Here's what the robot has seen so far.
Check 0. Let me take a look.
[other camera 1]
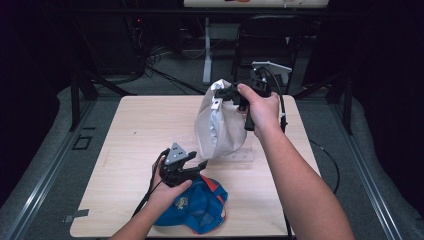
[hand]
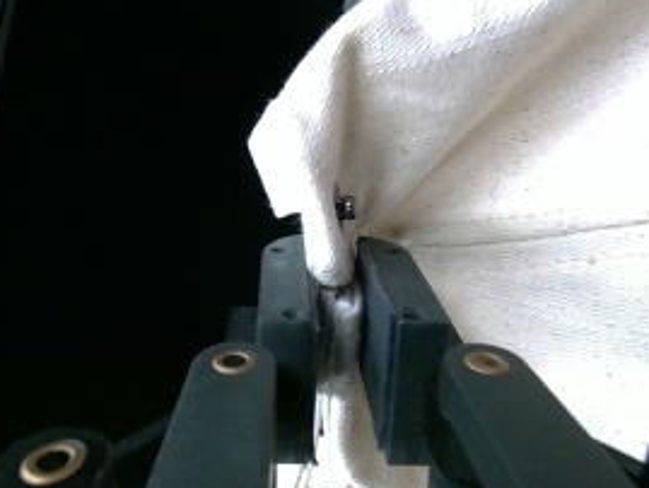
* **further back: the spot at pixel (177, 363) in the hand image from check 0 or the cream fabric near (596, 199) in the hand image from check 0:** spot at pixel (177, 363) in the hand image from check 0
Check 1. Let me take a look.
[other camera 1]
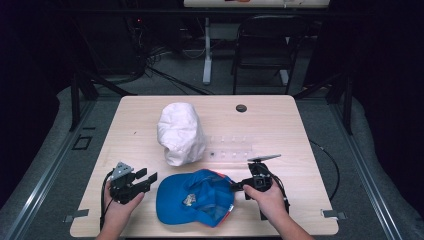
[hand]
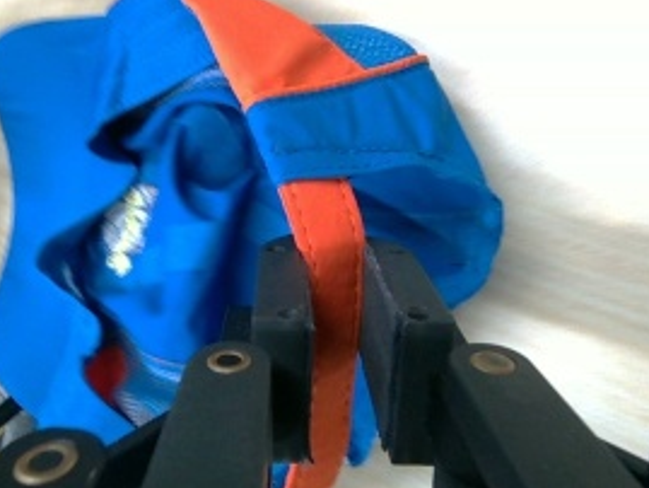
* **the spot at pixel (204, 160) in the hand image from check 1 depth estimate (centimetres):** 17
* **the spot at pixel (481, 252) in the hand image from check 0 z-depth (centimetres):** 16
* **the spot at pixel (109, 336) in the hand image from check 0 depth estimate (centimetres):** 113
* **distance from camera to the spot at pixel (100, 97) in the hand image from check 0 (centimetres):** 111
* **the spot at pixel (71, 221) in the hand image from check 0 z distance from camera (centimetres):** 108
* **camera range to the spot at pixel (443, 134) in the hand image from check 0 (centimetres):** 13
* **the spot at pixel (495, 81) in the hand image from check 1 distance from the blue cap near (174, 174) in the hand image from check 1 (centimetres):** 10
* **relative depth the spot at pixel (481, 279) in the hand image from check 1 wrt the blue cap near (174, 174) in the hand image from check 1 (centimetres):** -5
